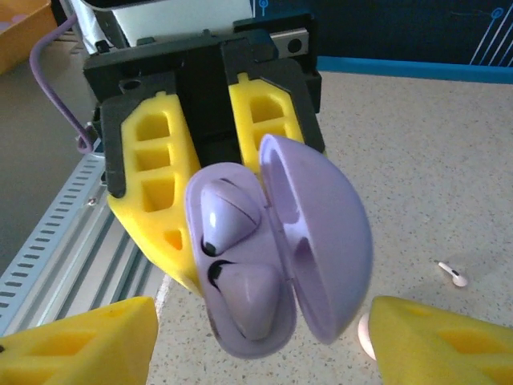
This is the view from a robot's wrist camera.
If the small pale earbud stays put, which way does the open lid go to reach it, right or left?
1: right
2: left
1
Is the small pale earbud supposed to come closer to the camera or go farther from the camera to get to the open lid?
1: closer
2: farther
1
